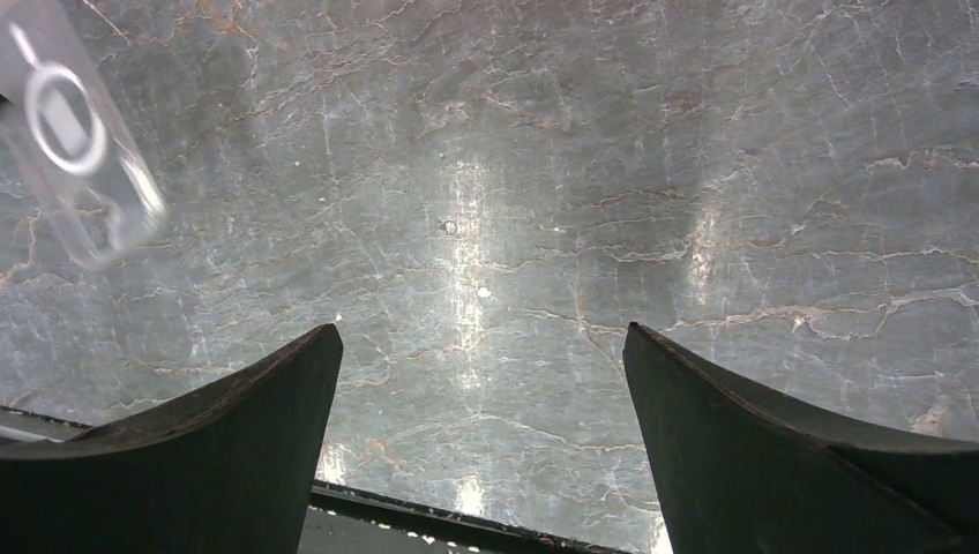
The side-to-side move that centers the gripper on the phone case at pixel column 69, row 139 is 11.4 inches to the left.
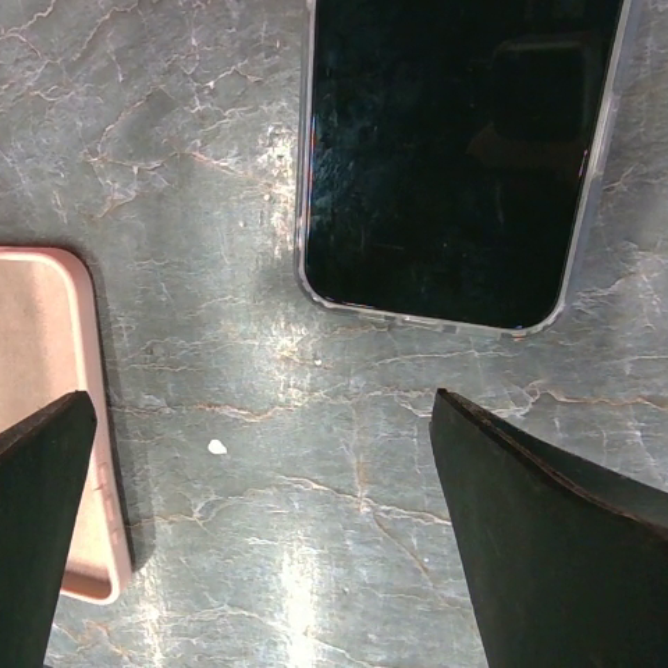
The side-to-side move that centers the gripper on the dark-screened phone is 2.0 inches to the right.
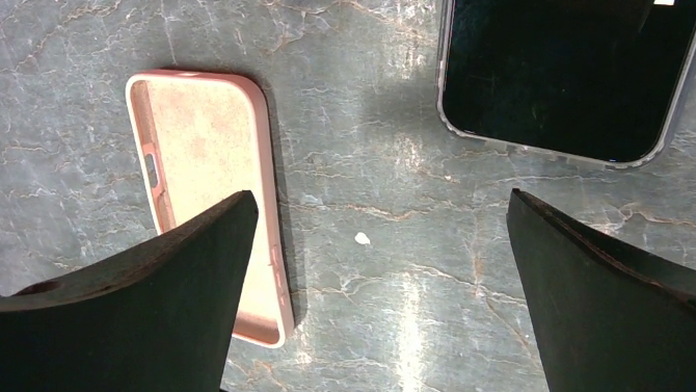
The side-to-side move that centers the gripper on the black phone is 2.4 inches to the right.
